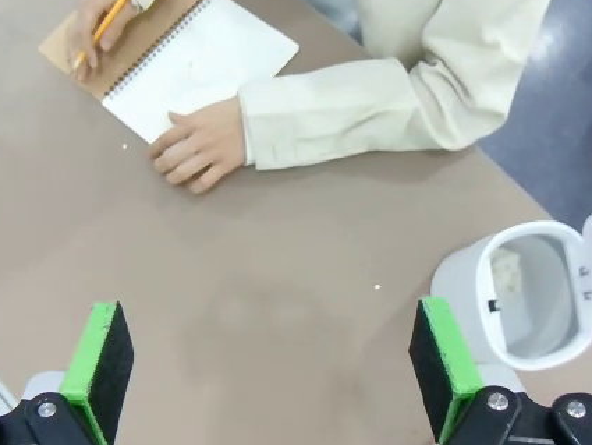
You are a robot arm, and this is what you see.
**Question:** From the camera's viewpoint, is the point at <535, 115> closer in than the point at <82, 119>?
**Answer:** No

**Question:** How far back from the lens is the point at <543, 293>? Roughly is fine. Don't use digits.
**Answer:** Four hundred eighty-four millimetres

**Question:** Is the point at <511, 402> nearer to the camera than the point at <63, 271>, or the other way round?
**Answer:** The point at <511, 402>

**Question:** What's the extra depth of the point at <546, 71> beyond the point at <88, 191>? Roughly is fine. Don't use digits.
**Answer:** One thousand sixty-eight millimetres

